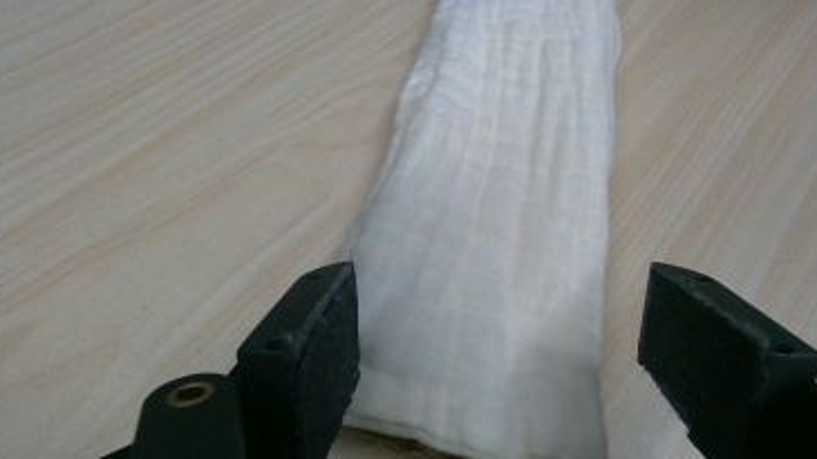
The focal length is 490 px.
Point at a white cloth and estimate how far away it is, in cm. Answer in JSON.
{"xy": [480, 240], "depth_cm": 13.3}
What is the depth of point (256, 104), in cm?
17.1
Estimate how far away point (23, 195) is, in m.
0.147
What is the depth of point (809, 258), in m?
0.155
